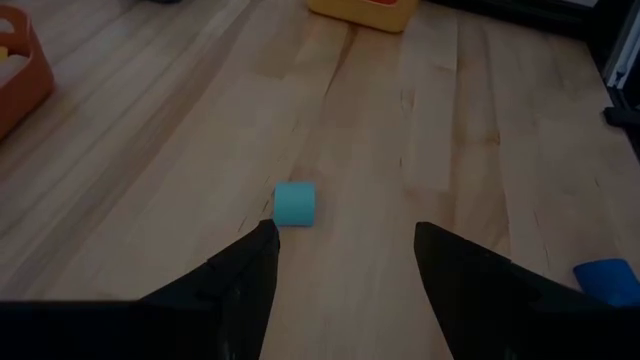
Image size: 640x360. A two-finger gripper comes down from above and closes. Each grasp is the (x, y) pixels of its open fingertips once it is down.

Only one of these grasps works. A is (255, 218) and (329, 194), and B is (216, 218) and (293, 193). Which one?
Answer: A

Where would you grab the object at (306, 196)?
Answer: [[258, 207], [326, 206]]

